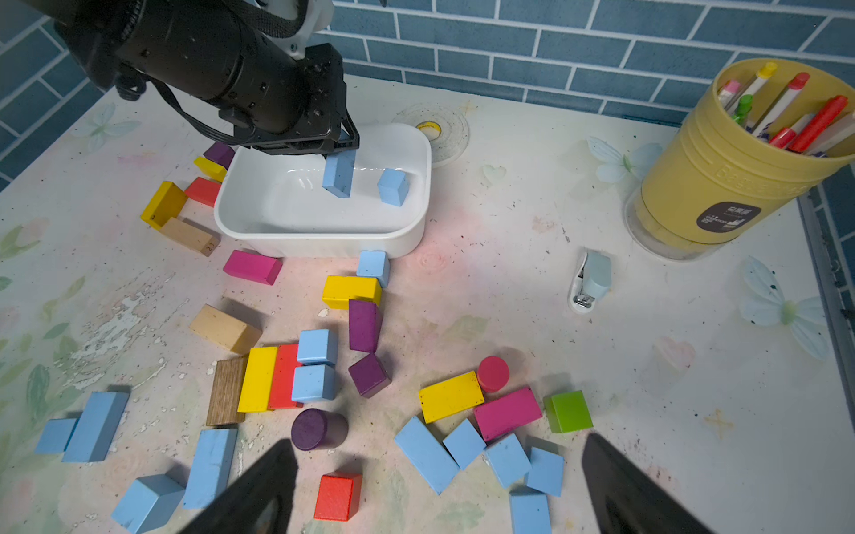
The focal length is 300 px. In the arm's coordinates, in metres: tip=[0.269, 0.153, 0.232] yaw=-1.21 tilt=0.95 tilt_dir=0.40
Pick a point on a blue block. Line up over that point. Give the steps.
Blue block: pixel (417, 442)
Where the gripper would land: (446, 449)
Offset right in the image ≈ -0.028 m
Offset up in the image ≈ 0.005 m
Image right, in the arm's axes = (cos(yaw), sin(yaw)) = (cos(-1.21), sin(-1.21)) = (0.353, -0.936)
Image up, in the arm's axes = (-sin(yaw), cos(yaw)) = (0.936, 0.353)
Move = offset right × image right + offset up × image up = -0.028 × (0.353, -0.936) + 0.005 × (0.936, 0.353) = (-0.005, 0.028) m
Target = tip + move = (0.269, 0.153) + (-0.005, 0.028) = (0.264, 0.181) m
Length of the move = √((-0.005)² + 0.028²) = 0.028 m
Lined up already (within 0.02 m)? 0.028 ≥ 0.02, so no
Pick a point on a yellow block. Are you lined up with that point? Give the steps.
Yellow block: pixel (452, 395)
Where the gripper would land: (446, 449)
Offset right in the image ≈ 0.007 m
Offset up in the image ≈ 0.043 m
Image right, in the arm's axes = (cos(yaw), sin(yaw)) = (cos(-1.21), sin(-1.21)) = (0.353, -0.936)
Image up, in the arm's axes = (-sin(yaw), cos(yaw)) = (0.936, 0.353)
Move = offset right × image right + offset up × image up = 0.007 × (0.353, -0.936) + 0.043 × (0.936, 0.353) = (0.043, 0.009) m
Target = tip + move = (0.269, 0.153) + (0.043, 0.009) = (0.312, 0.162) m
Length of the move = √(0.043² + 0.009²) = 0.044 m
Lined up (within 0.02 m)? 0.044 ≥ 0.02, so no
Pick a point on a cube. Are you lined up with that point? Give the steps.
Cube: pixel (568, 414)
Where the gripper would land: (446, 449)
Offset right in the image ≈ 0.111 m
Offset up in the image ≈ 0.027 m
Image right, in the arm's axes = (cos(yaw), sin(yaw)) = (cos(-1.21), sin(-1.21)) = (0.353, -0.936)
Image up, in the arm's axes = (-sin(yaw), cos(yaw)) = (0.936, 0.353)
Move = offset right × image right + offset up × image up = 0.111 × (0.353, -0.936) + 0.027 × (0.936, 0.353) = (0.064, -0.094) m
Target = tip + move = (0.269, 0.153) + (0.064, -0.094) = (0.333, 0.059) m
Length of the move = √(0.064² + (-0.094)²) = 0.114 m
Lined up (within 0.02 m)? 0.114 ≥ 0.02, so no
